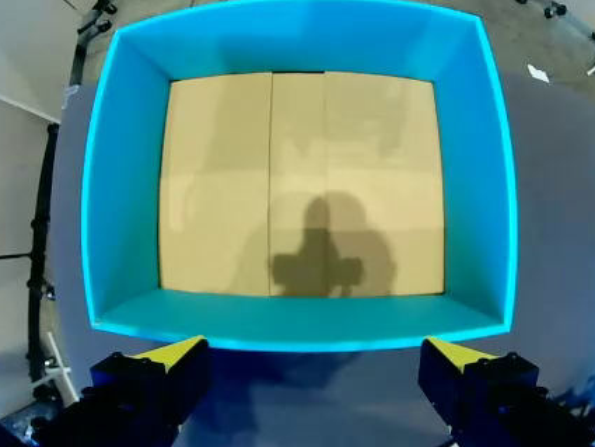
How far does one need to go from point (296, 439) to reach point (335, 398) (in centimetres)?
9.3

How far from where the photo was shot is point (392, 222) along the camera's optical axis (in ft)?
1.098

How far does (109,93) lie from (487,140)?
364mm

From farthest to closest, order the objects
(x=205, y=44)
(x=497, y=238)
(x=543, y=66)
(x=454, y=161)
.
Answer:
(x=543, y=66) → (x=454, y=161) → (x=205, y=44) → (x=497, y=238)

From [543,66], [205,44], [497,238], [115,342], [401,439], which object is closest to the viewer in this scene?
[497,238]

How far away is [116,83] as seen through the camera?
0.238 m

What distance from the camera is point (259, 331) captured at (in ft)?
0.735

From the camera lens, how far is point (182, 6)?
1.179 meters

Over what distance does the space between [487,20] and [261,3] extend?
155.8cm

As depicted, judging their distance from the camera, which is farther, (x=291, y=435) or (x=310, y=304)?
(x=291, y=435)

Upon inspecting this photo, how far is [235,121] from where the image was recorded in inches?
13.66

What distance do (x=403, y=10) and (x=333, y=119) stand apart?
0.159 m

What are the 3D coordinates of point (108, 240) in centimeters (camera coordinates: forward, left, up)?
(24.8, 18.6, -1.5)

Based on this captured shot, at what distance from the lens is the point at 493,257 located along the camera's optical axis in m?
0.221

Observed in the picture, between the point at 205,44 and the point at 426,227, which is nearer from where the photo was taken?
the point at 205,44

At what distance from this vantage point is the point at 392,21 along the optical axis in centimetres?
23.0

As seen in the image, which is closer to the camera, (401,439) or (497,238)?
(497,238)

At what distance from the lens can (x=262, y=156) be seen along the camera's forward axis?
34.5cm

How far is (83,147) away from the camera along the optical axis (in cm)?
36.7

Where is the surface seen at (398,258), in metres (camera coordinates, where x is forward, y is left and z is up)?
(0.333, -0.118, -0.041)

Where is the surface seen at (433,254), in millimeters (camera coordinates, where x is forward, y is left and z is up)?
(331, -164, -37)

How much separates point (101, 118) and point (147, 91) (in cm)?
9.6

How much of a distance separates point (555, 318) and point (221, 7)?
604 millimetres
